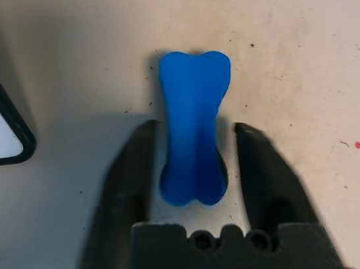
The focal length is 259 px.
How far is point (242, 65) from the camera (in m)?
0.135
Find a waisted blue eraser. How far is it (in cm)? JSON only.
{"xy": [194, 80], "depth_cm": 11.4}
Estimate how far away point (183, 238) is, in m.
0.060
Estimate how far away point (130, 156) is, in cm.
9.3
